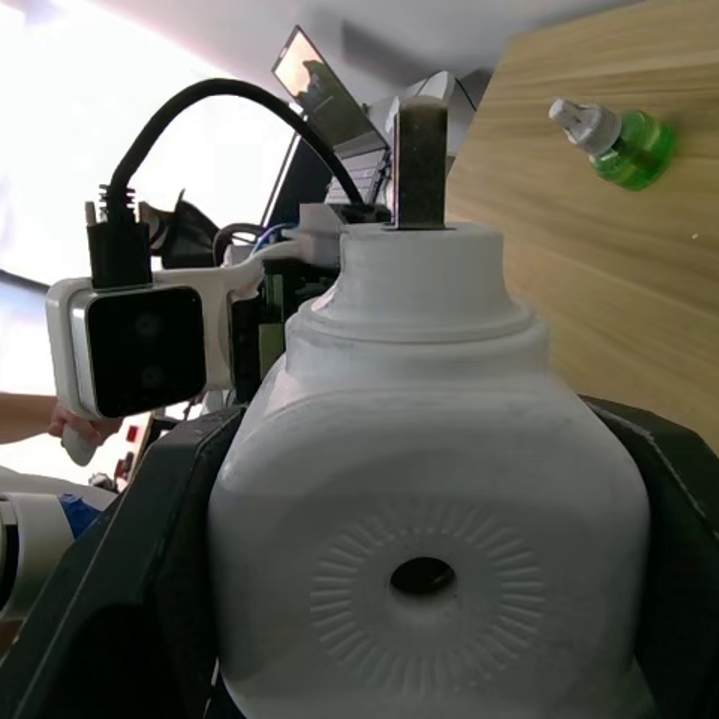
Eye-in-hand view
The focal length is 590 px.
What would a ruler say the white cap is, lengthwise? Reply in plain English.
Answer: About 0.046 m, I think.
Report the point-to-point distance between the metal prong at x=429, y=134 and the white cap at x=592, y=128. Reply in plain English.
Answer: The distance is about 0.337 m.
